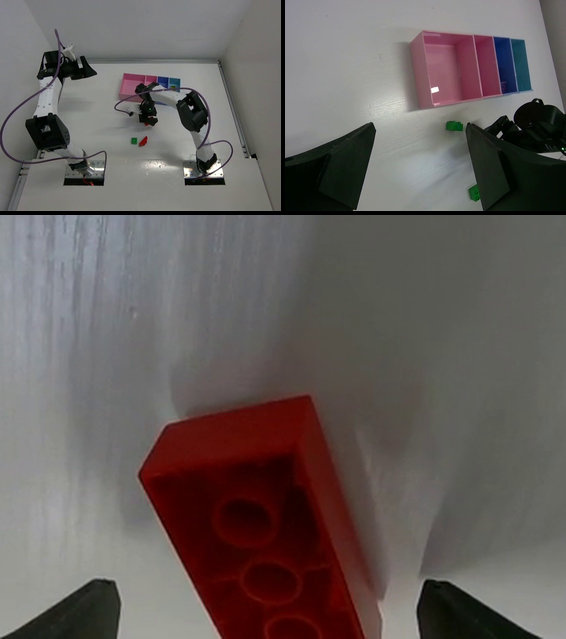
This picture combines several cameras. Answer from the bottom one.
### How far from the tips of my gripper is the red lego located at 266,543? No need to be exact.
Around 2cm.

